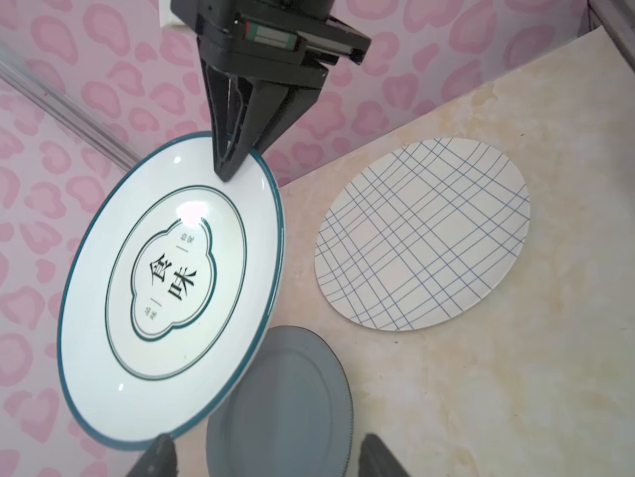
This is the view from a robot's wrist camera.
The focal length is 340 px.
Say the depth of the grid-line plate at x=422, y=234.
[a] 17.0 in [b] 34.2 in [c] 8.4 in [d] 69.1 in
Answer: [a]
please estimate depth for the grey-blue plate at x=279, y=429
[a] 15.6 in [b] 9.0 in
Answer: [a]
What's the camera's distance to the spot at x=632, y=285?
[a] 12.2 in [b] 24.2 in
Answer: [a]
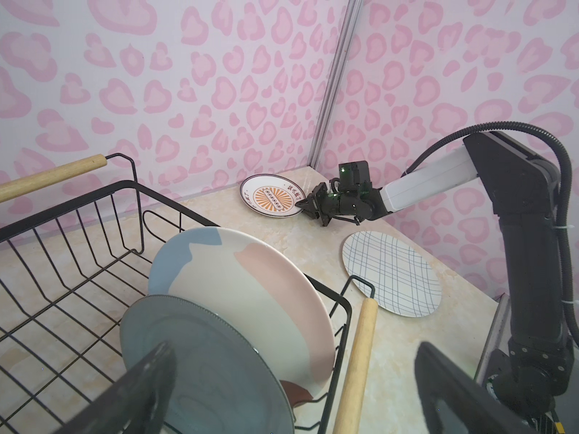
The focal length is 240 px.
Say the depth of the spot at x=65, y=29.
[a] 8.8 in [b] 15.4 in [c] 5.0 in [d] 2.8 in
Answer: [b]
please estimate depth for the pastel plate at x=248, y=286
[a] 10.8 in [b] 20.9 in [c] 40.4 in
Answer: [a]
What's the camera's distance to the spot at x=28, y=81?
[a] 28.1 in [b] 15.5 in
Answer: [b]
